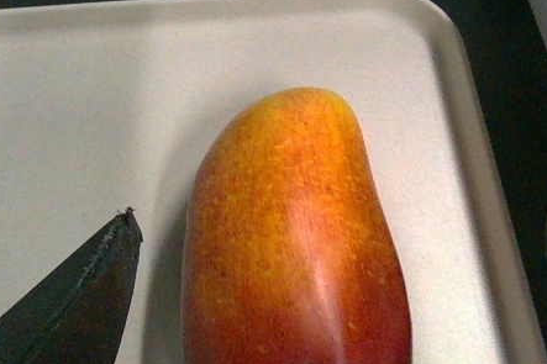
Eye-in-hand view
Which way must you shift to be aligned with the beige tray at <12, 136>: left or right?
Left.
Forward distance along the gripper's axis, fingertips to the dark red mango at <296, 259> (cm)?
0.6cm.
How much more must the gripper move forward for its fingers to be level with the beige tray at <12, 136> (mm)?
91mm.
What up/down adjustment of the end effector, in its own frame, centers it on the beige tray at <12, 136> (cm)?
Down by 3.4cm.
